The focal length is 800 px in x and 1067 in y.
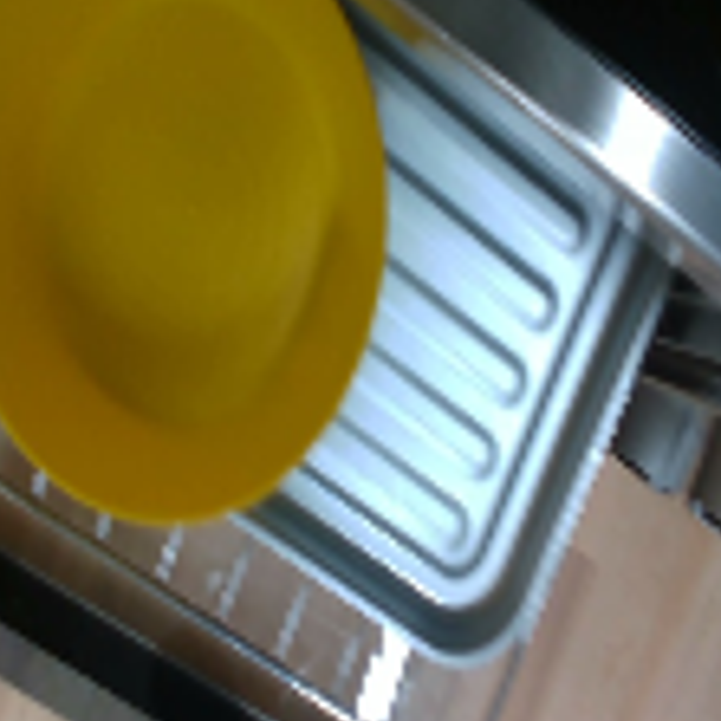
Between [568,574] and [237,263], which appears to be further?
[568,574]

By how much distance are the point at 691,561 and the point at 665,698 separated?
0.170ft

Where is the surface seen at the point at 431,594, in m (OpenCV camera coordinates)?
(0.025, 0.060, 0.278)

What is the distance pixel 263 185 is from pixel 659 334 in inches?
5.36

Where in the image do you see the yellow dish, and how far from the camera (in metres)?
(165,211), 0.259 metres

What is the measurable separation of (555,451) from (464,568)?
0.044 m

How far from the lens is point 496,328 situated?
27.0cm

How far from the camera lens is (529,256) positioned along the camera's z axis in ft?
0.881

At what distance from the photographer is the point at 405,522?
10.86 inches

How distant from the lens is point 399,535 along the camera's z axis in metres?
0.276

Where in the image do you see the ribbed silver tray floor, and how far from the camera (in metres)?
[490,315], 0.270 metres

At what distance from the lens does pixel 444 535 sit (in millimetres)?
277

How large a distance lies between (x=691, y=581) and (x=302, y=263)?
0.251 metres

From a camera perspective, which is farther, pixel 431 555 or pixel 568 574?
pixel 568 574

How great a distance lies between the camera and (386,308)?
267mm

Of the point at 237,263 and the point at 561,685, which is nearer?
the point at 237,263

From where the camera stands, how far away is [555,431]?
0.895 feet

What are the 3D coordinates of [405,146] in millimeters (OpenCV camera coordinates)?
(15, -53, 262)

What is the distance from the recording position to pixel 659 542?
396 millimetres
